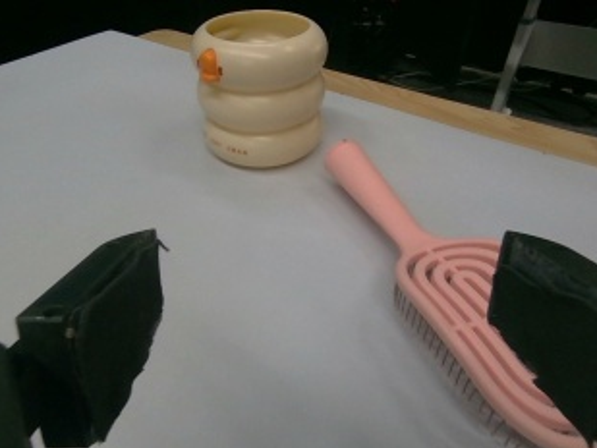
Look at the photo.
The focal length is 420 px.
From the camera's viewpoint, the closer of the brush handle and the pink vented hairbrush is the pink vented hairbrush.
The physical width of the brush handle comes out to 0.02 m.
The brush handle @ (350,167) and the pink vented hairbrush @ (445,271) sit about 0.10 m from each other.
